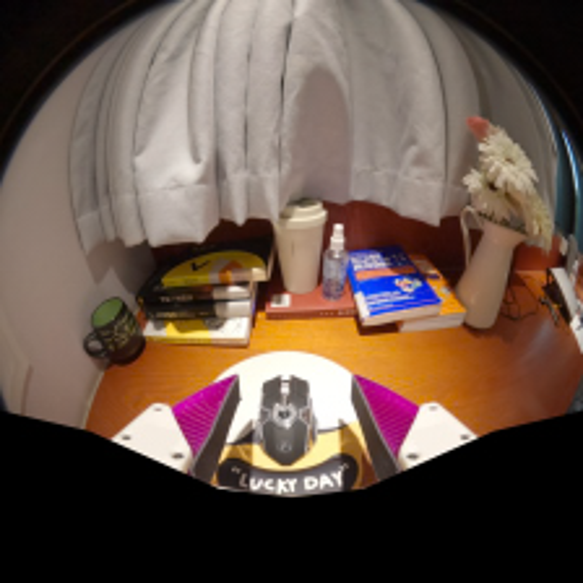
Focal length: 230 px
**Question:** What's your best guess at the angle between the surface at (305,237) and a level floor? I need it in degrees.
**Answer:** About 79 deg

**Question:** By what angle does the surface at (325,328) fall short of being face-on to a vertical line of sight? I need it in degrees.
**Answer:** About 0 deg

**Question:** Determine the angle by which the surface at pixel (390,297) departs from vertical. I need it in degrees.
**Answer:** About 83 deg

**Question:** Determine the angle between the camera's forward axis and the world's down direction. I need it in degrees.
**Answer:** About 54 deg

